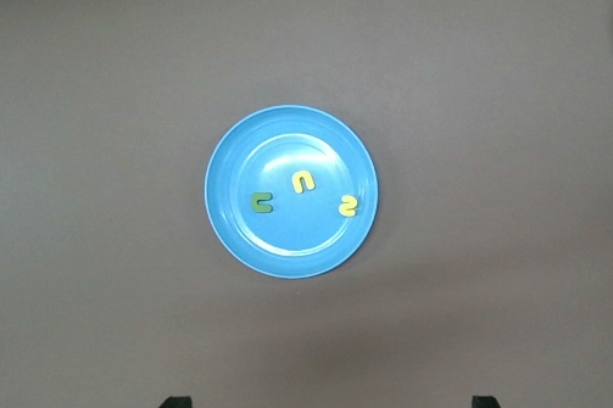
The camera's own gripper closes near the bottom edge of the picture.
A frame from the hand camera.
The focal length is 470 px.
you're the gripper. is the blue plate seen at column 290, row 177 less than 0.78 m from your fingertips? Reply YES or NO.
YES.
